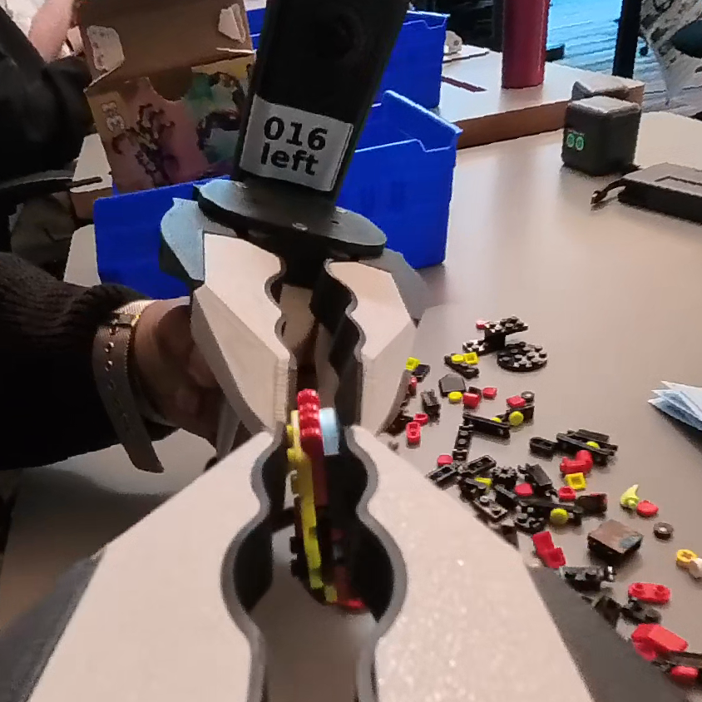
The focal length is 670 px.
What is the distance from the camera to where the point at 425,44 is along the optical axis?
985 millimetres

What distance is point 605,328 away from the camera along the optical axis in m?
0.479

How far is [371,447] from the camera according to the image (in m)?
0.123

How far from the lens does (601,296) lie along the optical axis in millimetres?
522

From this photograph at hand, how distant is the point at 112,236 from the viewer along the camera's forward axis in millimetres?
523

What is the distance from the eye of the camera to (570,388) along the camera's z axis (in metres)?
0.417

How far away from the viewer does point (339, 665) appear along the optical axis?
25.0cm

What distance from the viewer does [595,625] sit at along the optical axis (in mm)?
81
